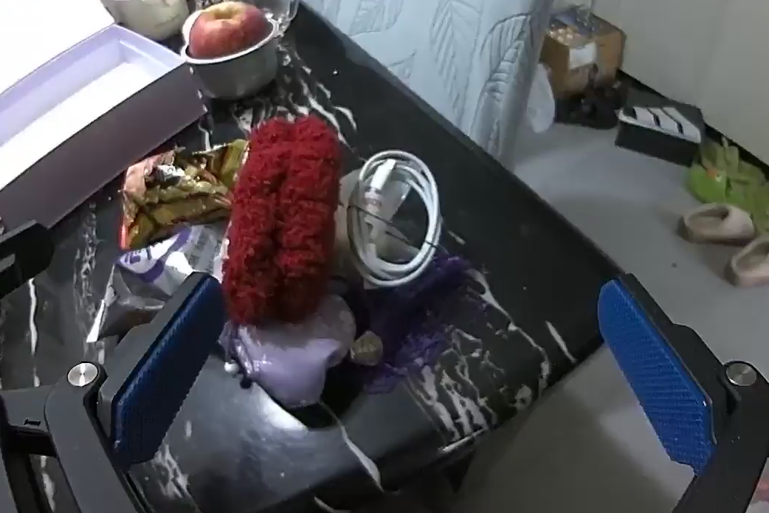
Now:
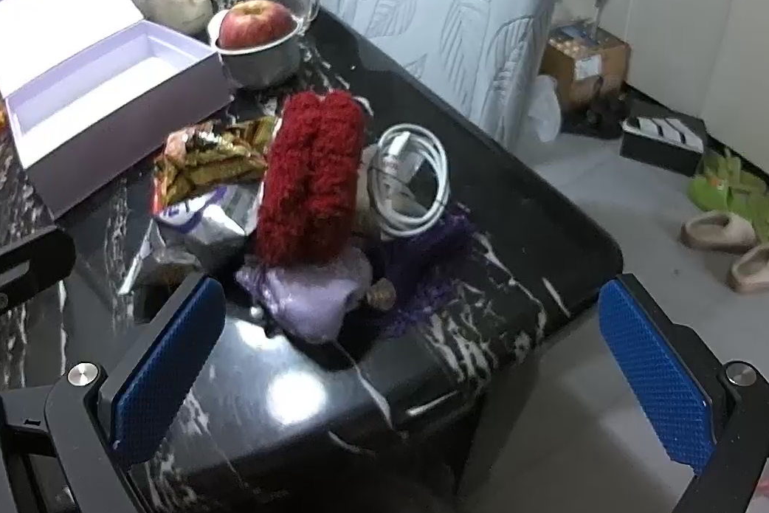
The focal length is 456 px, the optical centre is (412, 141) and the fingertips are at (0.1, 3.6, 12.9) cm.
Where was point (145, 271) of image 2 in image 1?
[112, 318]
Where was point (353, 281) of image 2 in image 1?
[334, 340]
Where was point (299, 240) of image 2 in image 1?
[269, 301]
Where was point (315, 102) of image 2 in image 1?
[285, 131]
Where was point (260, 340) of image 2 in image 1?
[237, 396]
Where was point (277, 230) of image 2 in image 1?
[244, 290]
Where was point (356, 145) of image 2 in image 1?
[332, 185]
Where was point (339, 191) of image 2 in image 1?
[313, 245]
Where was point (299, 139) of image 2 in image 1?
[264, 182]
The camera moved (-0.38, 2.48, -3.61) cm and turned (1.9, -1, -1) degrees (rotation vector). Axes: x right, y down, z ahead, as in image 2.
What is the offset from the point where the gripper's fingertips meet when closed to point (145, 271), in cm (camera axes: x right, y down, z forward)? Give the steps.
Same point in image 1: (112, 318)
Lens distortion: too large to triangulate
Estimated depth ≈ 23.9 cm
Right of the camera ≈ -16.5 cm
Down from the camera ≈ 8.0 cm
Offset = (right, down, depth) - fingertips = (-16.5, 8.0, 23.9) - (0.1, 3.6, 12.9) = (-16.6, 4.4, 11.0) cm
Is that point where the fingertips would close? no
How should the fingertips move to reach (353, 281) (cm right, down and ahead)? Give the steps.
Same point in image 1: (334, 340)
Lens distortion: too large to triangulate
Estimated depth ≈ 22.7 cm
Right of the camera ≈ -3.0 cm
Down from the camera ≈ 7.2 cm
Offset = (right, down, depth) - fingertips = (-3.0, 7.2, 22.7) - (0.1, 3.6, 12.9) = (-3.1, 3.6, 9.8) cm
Is that point where the fingertips would close? no
